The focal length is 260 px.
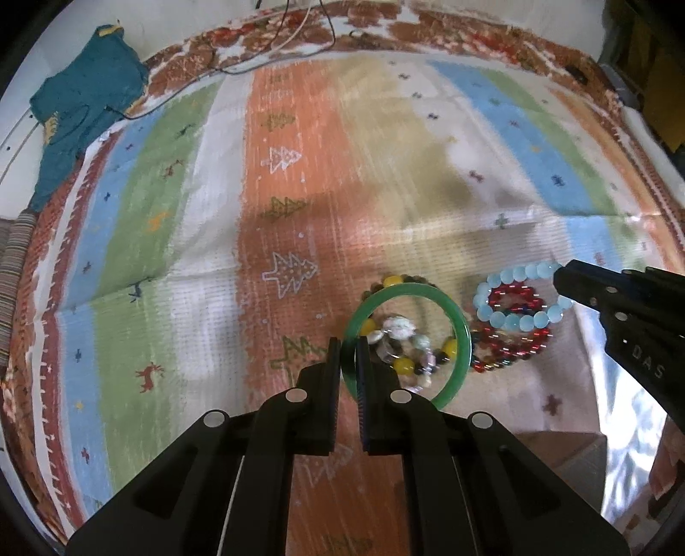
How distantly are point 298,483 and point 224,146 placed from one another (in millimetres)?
337

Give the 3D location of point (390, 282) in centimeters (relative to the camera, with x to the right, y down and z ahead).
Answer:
(3.2, 0.0, 19.3)

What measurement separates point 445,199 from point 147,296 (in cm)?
28.4

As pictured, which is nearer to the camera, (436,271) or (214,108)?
(436,271)

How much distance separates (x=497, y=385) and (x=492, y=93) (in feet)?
1.492

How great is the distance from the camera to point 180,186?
23.7 cm

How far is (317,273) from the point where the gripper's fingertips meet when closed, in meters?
0.084

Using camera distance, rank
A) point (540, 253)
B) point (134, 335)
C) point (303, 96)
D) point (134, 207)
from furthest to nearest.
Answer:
point (303, 96), point (134, 207), point (540, 253), point (134, 335)

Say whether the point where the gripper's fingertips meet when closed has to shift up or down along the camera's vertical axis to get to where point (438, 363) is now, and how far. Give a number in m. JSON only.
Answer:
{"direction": "down", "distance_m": 0.023}

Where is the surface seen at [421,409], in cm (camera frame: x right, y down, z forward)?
(2.1, 3.7, 6.7)

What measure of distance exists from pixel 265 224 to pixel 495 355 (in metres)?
0.213

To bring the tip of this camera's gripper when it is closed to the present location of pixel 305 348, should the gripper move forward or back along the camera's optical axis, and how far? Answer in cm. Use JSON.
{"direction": "forward", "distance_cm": 4.7}

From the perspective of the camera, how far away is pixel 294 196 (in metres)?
0.227

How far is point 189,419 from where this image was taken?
15.2 centimetres

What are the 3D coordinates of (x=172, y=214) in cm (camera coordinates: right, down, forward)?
(-18.1, -7.0, 22.3)

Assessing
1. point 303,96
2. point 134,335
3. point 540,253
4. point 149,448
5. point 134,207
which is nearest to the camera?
point 149,448

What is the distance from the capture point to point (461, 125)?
26.7 centimetres

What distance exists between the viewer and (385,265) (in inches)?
7.91

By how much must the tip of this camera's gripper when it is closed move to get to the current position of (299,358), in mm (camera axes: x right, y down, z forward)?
(-32, 18, 44)

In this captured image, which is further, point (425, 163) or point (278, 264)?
point (425, 163)

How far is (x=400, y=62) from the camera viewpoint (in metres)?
0.341

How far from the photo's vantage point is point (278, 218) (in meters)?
0.213

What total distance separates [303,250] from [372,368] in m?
0.132

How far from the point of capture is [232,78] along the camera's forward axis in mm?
329

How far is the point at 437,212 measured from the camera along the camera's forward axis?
0.702ft

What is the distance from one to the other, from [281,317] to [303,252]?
53 millimetres

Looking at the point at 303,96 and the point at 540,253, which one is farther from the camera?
the point at 303,96
